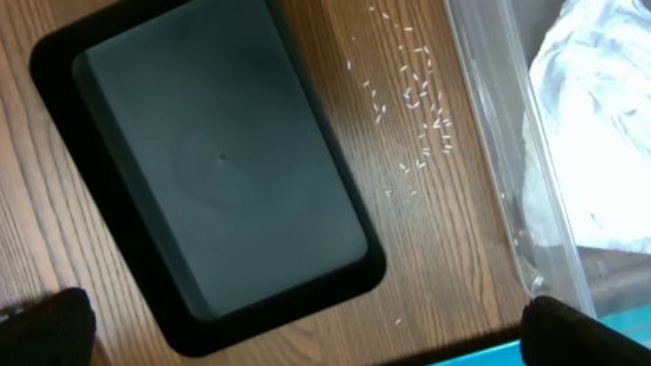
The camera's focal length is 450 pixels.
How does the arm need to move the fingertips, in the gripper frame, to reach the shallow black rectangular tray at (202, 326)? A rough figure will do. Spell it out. Nine centimetres left; twenty-three centimetres down; twenty-one centimetres forward.
